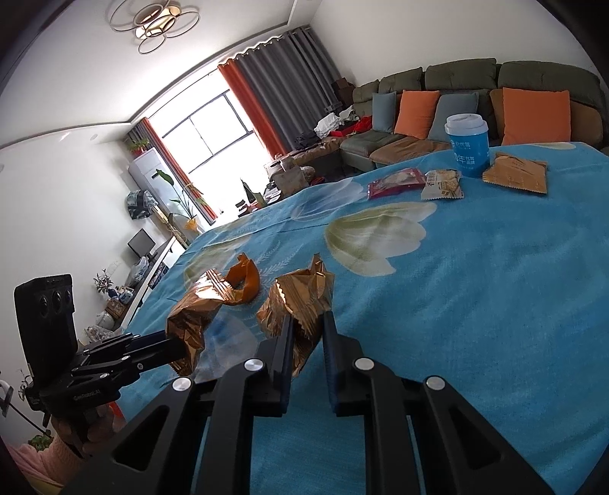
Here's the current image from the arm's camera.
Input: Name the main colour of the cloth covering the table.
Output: Blue
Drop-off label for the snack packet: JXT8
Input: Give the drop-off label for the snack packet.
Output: The drop-off label for the snack packet is JXT8.
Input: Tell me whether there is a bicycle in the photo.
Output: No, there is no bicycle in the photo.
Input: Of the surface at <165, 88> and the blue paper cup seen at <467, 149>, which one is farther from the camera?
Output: The surface at <165, 88>
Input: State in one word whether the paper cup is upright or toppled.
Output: Upright
